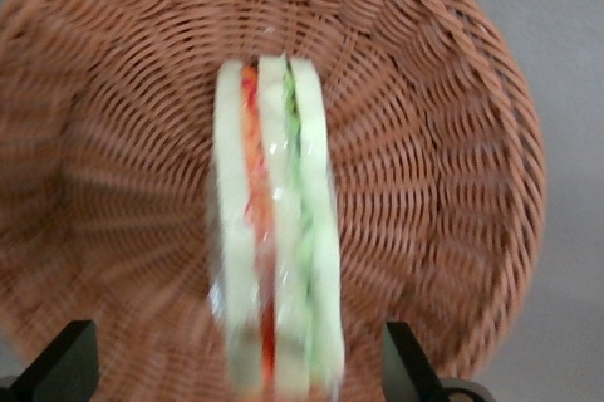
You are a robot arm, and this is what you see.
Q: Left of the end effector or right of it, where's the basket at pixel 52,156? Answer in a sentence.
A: Horizontally, the basket at pixel 52,156 is offset from the gripper to the left.
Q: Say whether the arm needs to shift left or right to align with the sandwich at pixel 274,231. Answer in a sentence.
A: Measured against the claw, the sandwich at pixel 274,231 lies right.
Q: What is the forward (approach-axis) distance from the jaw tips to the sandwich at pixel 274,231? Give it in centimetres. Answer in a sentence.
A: The forward offset of the sandwich at pixel 274,231 from the gripper's fingertips along the gripper's pointing direction is 3.3 centimetres.
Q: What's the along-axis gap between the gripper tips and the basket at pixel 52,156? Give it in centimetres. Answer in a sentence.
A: The approach depth from the fingertips to the basket at pixel 52,156 is about 12.9 centimetres.
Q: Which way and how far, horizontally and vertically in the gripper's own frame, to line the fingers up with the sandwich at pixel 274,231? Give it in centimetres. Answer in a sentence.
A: To center the sandwich at pixel 274,231 on the tool axis, the gripper moves 1.0 centimetres to the right and 2.4 centimetres up.
